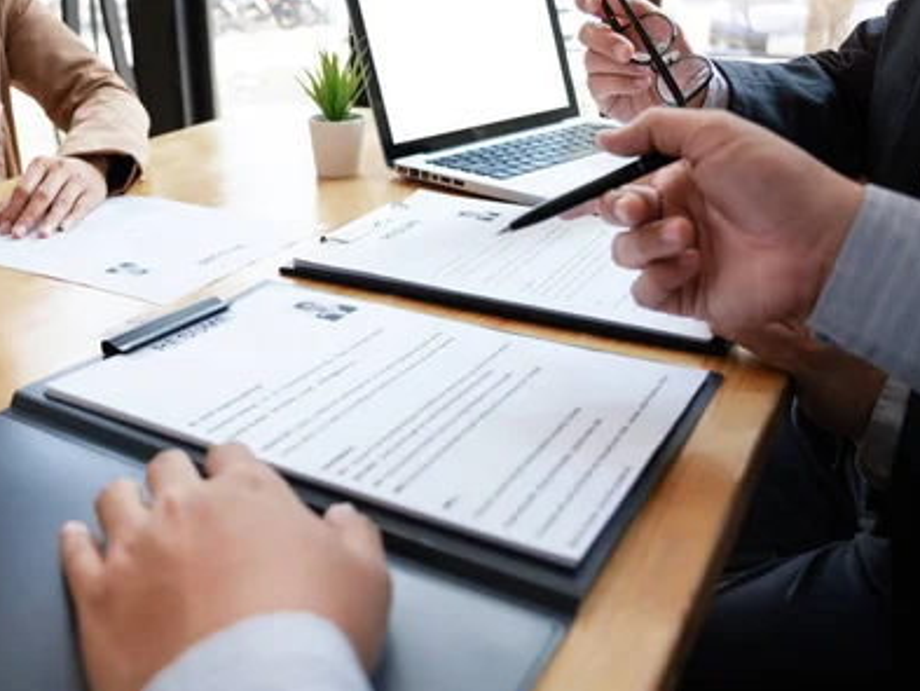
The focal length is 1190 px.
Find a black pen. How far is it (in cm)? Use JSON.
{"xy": [591, 190], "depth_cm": 60.8}
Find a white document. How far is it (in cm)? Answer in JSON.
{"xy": [408, 411], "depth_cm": 54.3}
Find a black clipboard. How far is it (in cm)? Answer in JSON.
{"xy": [392, 528], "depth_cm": 47.2}
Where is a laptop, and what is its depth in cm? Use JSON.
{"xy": [471, 69], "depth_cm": 102.9}
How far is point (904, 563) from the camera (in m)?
0.666
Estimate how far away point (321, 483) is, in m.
0.494
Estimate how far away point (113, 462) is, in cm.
53.3
